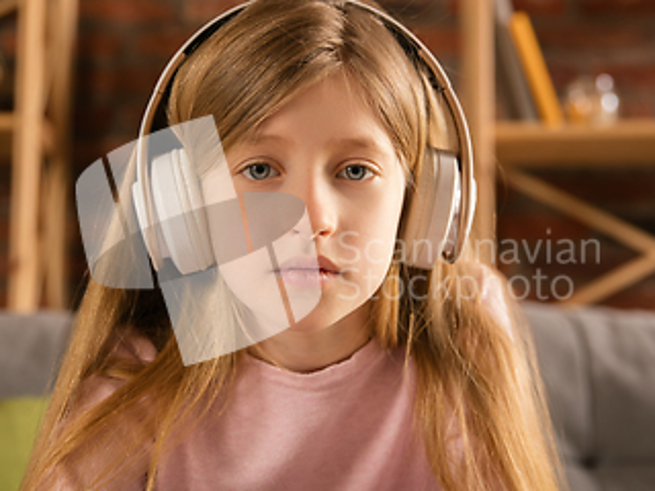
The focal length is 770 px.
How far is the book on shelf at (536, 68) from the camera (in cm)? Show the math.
Opposite edges: (514, 11), (555, 126)
True size ≈ 22.2 cm
Size in pixels = √((555 - 514)² + (126 - 11)²) = 122 px
Distance from the camera = focal length × true size / size in pixels = 770 × 22.2 / 122 = 140.1 cm
